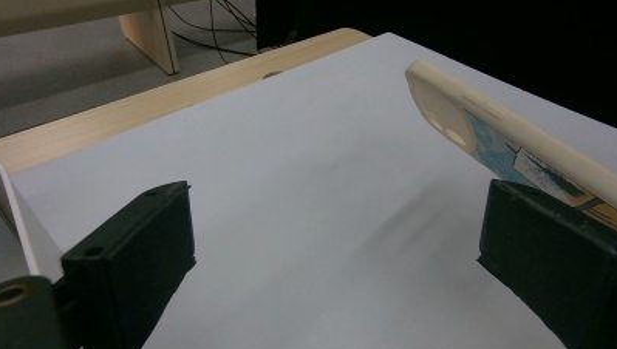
- extra camera distance point (109, 142) compared to point (492, 124): 16.8 cm
- depth difference (point (201, 76) farther than point (404, 125)): 8.9 cm
- distant one of point (441, 99), point (59, 224): Point (59, 224)
- d(point (201, 76), point (59, 224)): 29.6 cm
- 3D dist point (109, 142) to point (492, 124): 35.1 cm
- viewer distance to point (526, 323): 24.5 cm
